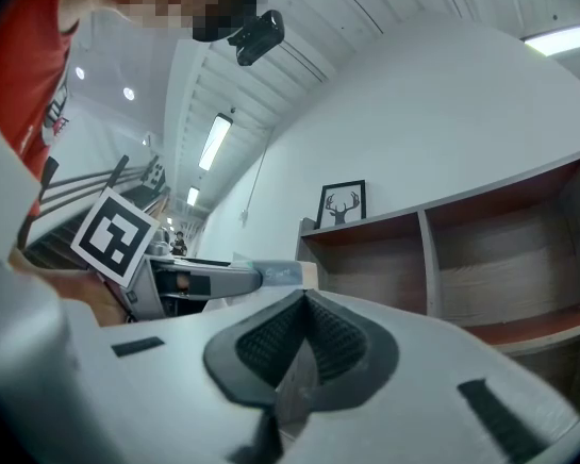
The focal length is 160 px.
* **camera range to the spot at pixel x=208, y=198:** 166.6 inches
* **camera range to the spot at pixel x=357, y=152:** 21.7 inches
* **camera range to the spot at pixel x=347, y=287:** 16.7 inches
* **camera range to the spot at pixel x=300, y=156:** 36.9 inches
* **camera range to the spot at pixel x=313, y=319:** 4.0 inches
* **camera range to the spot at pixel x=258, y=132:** 77.5 inches
